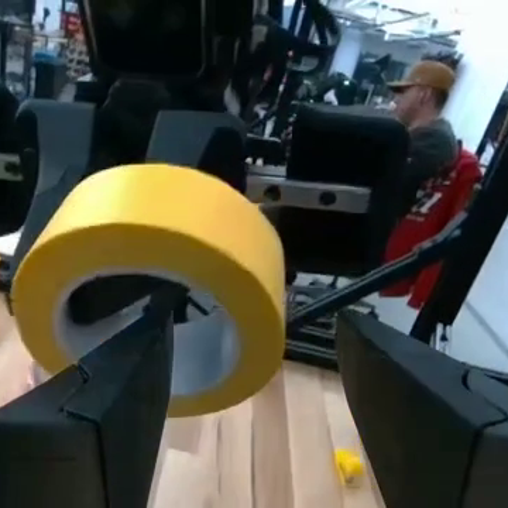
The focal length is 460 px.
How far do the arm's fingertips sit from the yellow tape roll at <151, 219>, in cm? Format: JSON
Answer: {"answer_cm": 4.0}
